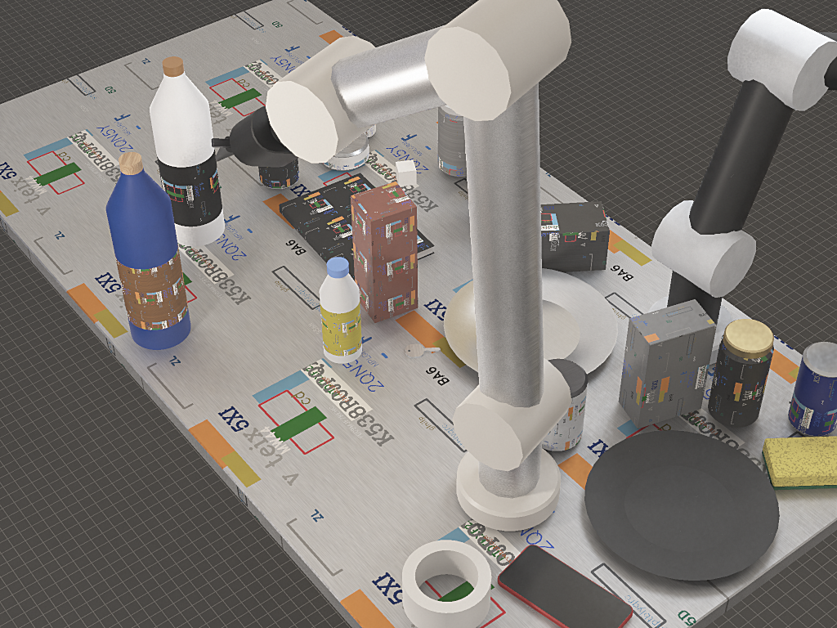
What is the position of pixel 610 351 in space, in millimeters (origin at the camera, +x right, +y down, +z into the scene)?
(275, 53, 2000)

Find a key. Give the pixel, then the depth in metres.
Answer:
[418,351], 2.025 metres

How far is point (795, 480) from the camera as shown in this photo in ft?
5.97

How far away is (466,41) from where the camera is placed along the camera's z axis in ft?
4.42

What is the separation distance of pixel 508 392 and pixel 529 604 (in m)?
0.26

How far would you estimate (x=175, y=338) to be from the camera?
2.03 metres

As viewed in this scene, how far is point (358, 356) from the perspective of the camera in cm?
202.0

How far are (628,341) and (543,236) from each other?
0.974 feet

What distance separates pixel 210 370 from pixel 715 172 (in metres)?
0.76

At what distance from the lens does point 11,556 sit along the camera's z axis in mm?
2715

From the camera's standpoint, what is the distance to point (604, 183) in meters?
3.56

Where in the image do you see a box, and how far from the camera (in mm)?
[385, 250], 1990 mm

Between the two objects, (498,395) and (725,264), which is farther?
(725,264)

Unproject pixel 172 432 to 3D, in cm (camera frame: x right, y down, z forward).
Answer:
(-51.7, 25.0, 294.8)

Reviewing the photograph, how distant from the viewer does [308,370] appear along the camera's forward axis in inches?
78.84

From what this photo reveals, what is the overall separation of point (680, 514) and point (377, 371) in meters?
0.48

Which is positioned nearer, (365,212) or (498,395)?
(498,395)

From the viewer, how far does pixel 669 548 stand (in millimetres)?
1761

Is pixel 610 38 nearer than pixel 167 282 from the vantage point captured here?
No
